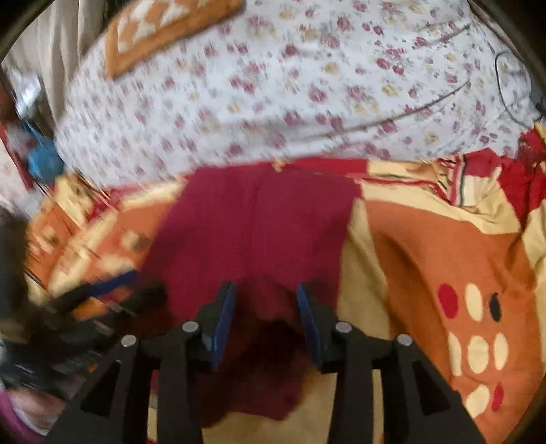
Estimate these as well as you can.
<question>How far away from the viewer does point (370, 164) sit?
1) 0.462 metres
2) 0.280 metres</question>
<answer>2) 0.280 metres</answer>
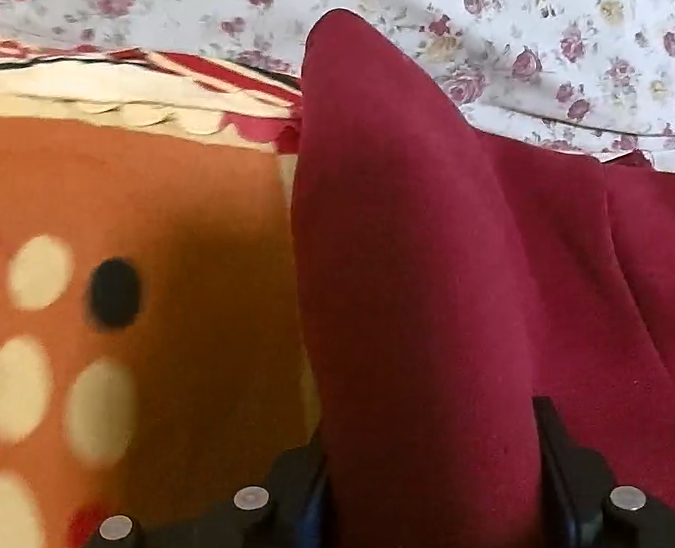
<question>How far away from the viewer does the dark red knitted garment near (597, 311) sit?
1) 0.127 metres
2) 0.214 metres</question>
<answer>1) 0.127 metres</answer>
